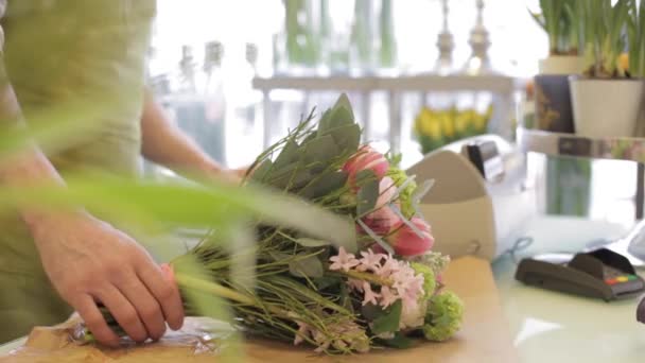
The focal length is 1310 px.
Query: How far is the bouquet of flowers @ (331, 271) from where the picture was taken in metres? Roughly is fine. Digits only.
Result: 1.4
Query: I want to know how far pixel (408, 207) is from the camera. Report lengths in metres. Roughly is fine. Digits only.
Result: 1.4
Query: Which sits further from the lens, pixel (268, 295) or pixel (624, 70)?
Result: pixel (624, 70)
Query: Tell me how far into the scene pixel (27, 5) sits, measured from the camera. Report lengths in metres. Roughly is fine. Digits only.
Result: 0.8
